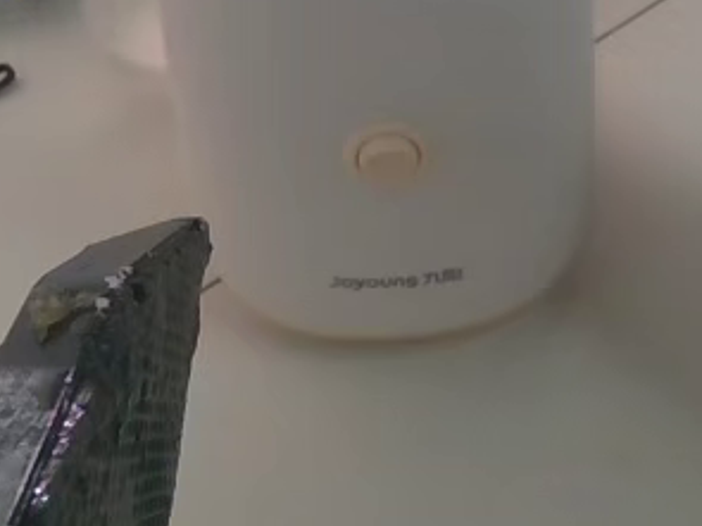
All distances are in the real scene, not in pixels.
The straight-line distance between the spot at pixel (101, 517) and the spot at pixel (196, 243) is 4cm.
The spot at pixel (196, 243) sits 10cm from the camera.
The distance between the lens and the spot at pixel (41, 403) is 7cm.
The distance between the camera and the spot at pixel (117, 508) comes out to 7cm.
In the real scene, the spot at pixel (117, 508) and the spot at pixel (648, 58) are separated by 35cm, point to point.
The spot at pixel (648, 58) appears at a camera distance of 37cm.
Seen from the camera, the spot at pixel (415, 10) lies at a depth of 22cm.
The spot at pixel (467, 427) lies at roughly 27cm from the camera.
